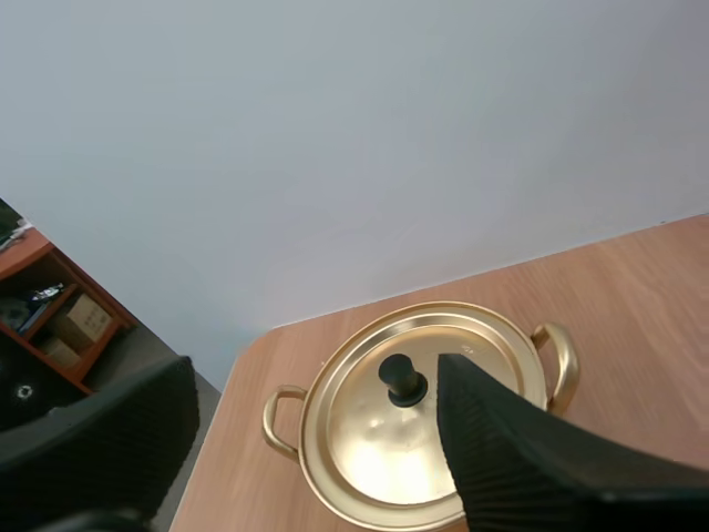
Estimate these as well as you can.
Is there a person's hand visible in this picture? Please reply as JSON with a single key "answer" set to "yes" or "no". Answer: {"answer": "no"}
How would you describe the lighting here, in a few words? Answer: Soft and fairly even
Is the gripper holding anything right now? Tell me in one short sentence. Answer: No, the gripper's fingers are open with nothing held between them.
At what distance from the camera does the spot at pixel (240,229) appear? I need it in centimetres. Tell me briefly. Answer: The camera is 44.6 cm from the spot at pixel (240,229).
